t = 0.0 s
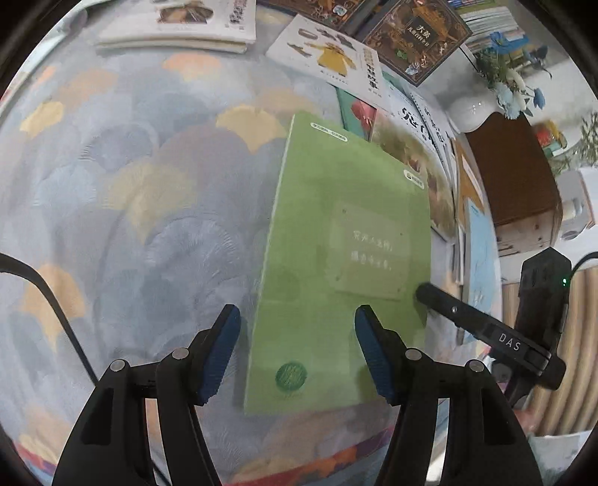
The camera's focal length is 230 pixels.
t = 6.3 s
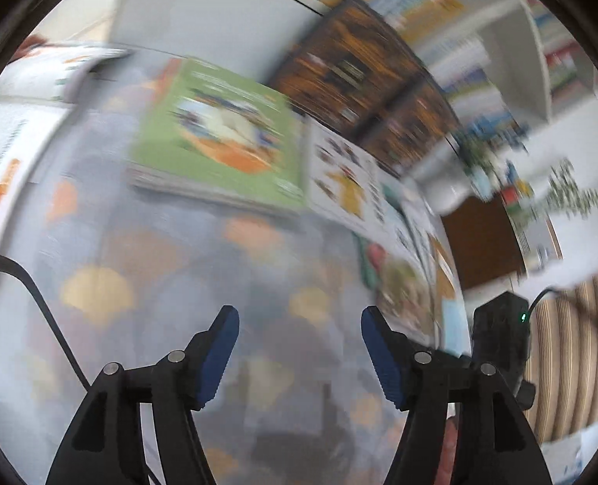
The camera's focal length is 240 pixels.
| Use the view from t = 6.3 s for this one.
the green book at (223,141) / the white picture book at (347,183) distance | 8.2 inches |
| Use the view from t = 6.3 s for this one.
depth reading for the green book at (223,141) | 7.8 inches |
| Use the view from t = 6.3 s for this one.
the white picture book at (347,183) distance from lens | 13.7 inches |
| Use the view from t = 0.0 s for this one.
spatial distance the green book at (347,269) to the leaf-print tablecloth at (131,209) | 5.7 inches |
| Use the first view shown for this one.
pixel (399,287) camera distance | 7.0 inches |
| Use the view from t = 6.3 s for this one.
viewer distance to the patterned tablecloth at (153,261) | 5.8 inches |
